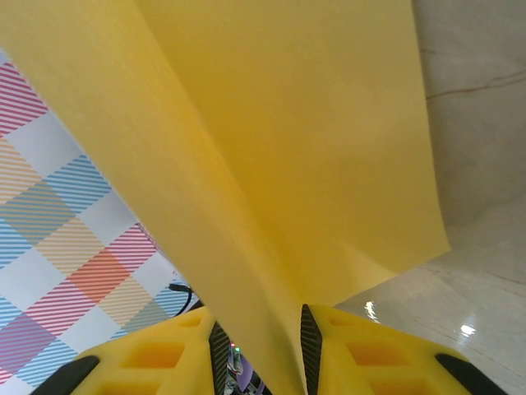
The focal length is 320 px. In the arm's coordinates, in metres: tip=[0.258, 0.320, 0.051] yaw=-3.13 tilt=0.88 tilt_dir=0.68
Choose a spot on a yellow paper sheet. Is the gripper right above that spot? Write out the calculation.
Yellow paper sheet: pixel (256, 127)
Going straight down, the gripper lands at: (273, 310)
Offset right in the image: about -0.034 m
Offset up in the image: about 0.029 m
Image right, in the arm's axes = (cos(yaw), sin(yaw)) = (cos(-3.13), sin(-3.13)) = (-1.000, -0.012)
Image up, in the arm's axes = (-sin(yaw), cos(yaw)) = (0.012, -1.000)
Move = offset right * image right + offset up * image up = -0.034 * (-1.000, -0.012) + 0.029 * (0.012, -1.000) = (0.034, -0.029) m
New position = tip + move = (0.258, 0.320) + (0.034, -0.029) = (0.292, 0.291) m
Distance to move = sqrt(0.034^2 + (-0.029)^2) = 0.045 m
Lined up (within 0.02 m)? 0.045 >= 0.02, so no
